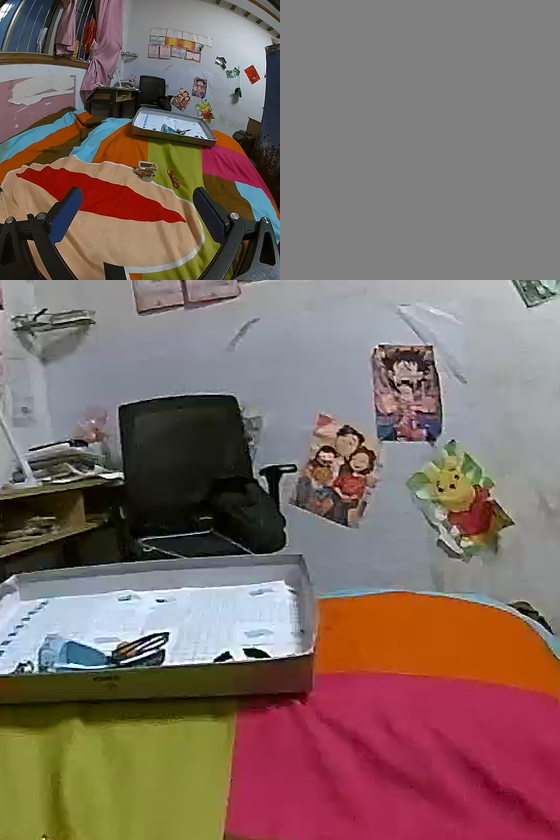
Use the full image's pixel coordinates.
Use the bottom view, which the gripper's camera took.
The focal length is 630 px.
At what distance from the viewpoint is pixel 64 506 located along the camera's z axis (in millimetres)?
1728

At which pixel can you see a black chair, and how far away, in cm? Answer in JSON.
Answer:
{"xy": [187, 471], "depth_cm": 212.0}

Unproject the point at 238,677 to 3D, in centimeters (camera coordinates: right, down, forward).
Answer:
(-3.1, 8.9, 47.2)

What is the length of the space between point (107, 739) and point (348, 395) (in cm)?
200.5

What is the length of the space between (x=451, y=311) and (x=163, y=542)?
54.56 inches

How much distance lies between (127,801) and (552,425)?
2.228m

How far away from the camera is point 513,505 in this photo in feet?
7.386

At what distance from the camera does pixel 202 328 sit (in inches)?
90.39

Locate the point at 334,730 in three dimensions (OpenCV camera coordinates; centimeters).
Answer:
(4.2, 12.4, 45.6)

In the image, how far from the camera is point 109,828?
0.389m

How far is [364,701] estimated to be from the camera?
477mm

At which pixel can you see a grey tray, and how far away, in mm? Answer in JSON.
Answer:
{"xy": [121, 685], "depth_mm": 472}

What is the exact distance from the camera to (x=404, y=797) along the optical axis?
1.352 ft

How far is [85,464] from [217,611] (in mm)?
1650

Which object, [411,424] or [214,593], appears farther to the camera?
[411,424]

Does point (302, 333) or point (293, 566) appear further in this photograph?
point (302, 333)

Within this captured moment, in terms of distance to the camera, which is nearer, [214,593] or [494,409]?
[214,593]

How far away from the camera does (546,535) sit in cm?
224.7

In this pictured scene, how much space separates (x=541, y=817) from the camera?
380 mm
